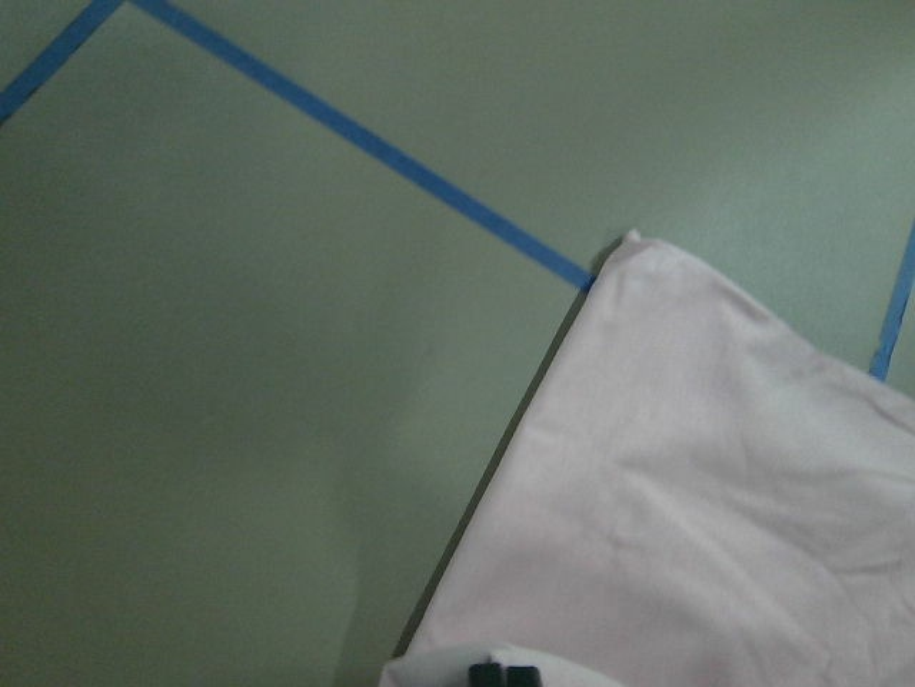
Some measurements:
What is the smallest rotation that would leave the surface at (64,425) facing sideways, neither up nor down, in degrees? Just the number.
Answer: 90
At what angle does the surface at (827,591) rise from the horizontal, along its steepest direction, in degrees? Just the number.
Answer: 1
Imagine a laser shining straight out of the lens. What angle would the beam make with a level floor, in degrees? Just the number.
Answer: 71
